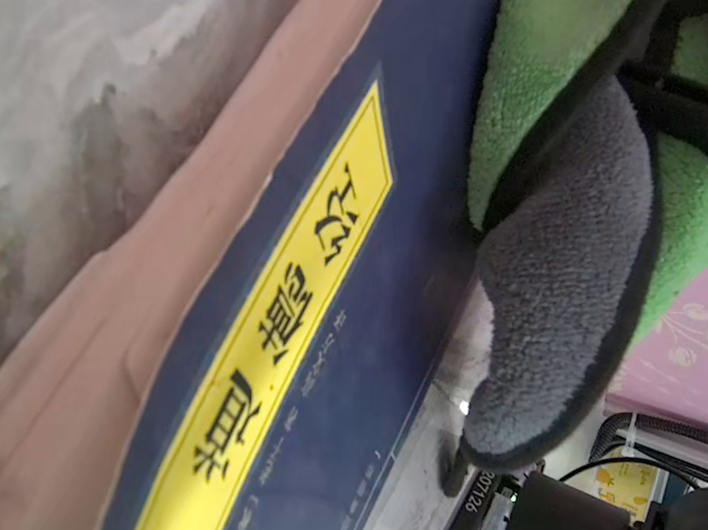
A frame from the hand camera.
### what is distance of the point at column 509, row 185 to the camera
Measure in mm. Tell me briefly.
175mm, roughly.

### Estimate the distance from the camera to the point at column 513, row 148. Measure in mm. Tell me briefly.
170mm.

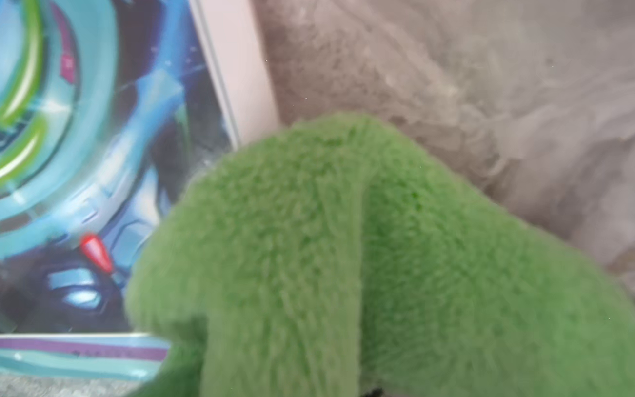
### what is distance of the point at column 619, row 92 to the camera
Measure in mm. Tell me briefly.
77mm, roughly.

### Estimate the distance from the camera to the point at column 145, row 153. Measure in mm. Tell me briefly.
83mm.

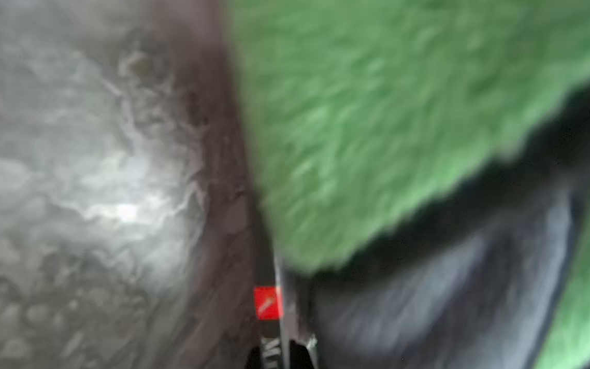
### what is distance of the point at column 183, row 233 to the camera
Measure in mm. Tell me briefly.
67mm, roughly.

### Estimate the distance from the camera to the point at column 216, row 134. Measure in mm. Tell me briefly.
66mm.

